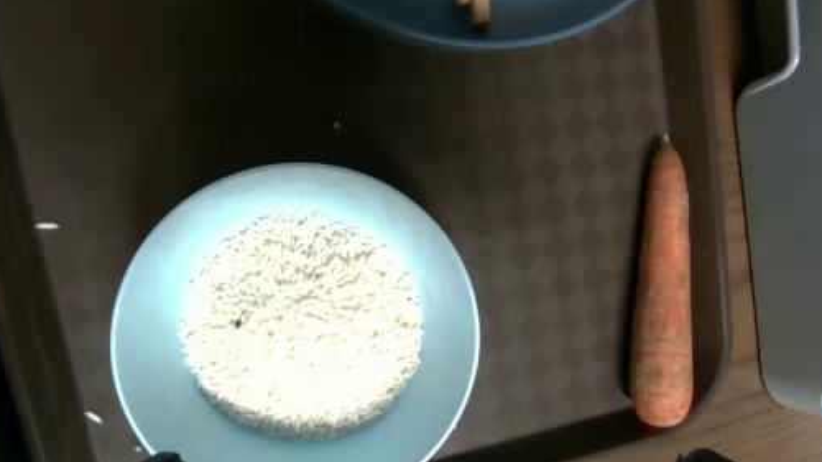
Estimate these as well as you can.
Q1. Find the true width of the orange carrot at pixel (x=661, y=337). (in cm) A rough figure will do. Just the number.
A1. 2

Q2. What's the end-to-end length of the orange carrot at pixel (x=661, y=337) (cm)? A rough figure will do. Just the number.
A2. 13

